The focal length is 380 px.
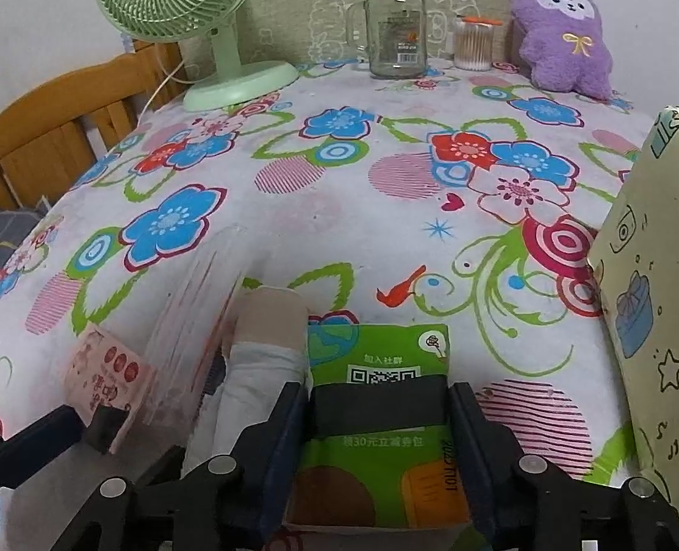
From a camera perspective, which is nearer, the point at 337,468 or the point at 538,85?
the point at 337,468

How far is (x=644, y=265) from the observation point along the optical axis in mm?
104

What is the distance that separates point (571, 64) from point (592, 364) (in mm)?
418

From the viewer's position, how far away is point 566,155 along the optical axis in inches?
10.00

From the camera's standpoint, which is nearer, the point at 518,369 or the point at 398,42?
the point at 518,369

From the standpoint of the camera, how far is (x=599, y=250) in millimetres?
140

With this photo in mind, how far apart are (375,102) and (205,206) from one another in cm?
21.5

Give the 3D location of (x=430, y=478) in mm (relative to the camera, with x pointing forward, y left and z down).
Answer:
(89, -24, 55)

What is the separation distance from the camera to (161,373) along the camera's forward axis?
13.2 centimetres

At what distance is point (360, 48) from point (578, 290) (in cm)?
52.8

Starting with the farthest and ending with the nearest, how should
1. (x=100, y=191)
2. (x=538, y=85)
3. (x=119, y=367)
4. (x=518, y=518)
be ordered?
(x=538, y=85) > (x=100, y=191) > (x=119, y=367) > (x=518, y=518)

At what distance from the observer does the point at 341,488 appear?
9.2 cm

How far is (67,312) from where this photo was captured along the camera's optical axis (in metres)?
0.199

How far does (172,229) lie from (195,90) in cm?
33.0

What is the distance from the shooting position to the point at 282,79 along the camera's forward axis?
1.488 feet

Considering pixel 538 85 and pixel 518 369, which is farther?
pixel 538 85

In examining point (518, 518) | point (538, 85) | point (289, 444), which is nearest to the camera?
point (518, 518)

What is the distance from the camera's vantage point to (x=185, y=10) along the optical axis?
0.318m

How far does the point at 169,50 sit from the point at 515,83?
549 millimetres

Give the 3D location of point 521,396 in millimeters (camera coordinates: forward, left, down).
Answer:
(127, -69, 46)

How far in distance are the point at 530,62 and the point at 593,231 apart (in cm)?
34.3

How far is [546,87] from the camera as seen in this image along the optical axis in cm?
38.0

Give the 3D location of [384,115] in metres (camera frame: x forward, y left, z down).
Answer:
(0.331, -0.040, -0.152)
